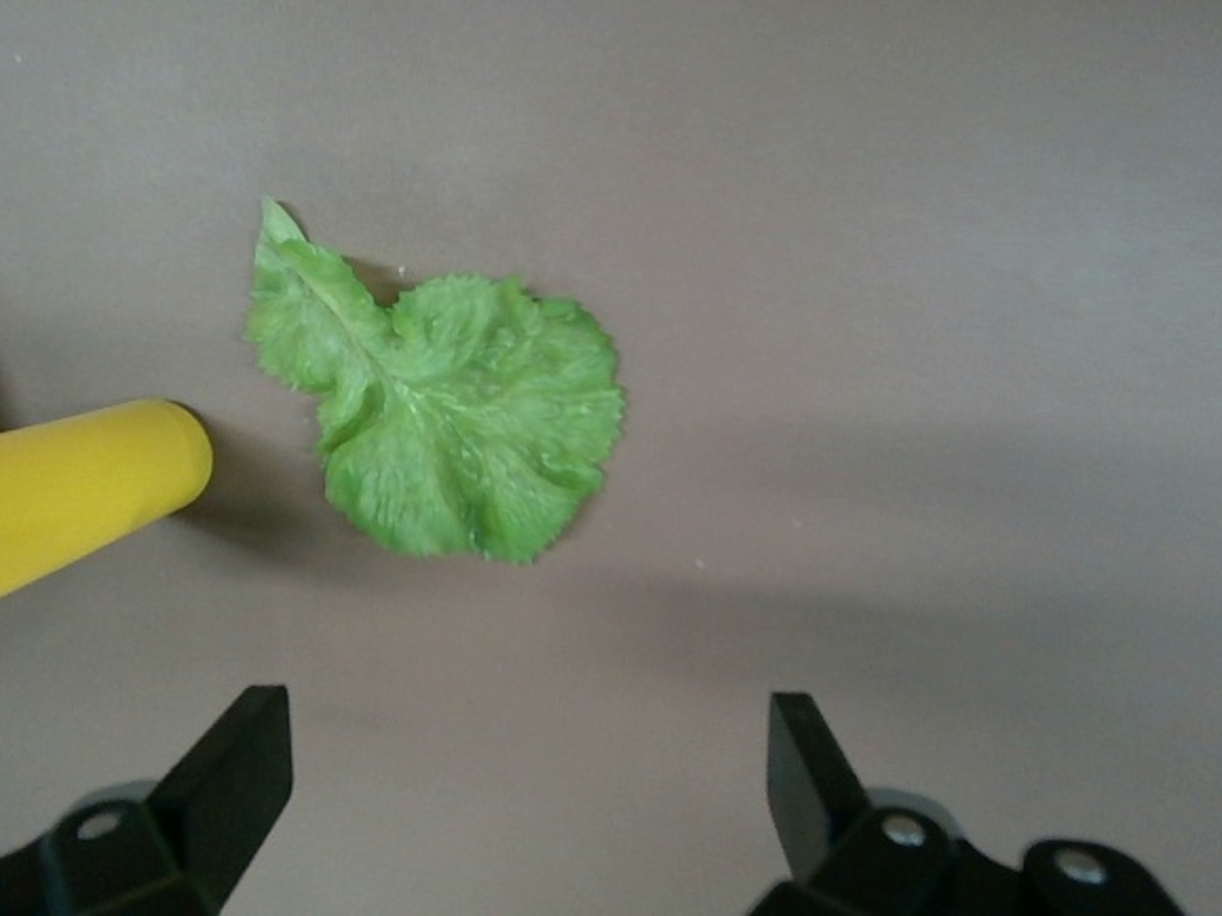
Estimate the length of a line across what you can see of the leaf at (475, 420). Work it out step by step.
Real size ~ 14.2 cm
Opposite edges: (259, 352), (601, 460)
Size in the image = sqrt((601 - 259)**2 + (460 - 352)**2) = 359 px
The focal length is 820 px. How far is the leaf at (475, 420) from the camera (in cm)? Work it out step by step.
Distance = focal length * real size / size in the image = 820 * 14.2 / 359 = 32.4 cm
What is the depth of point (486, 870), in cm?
36.3
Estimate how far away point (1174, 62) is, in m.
0.302
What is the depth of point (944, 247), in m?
0.315
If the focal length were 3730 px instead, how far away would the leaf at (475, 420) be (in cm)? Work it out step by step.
Distance = focal length * real size / size in the image = 3730 * 14.2 / 359 = 147.5 cm
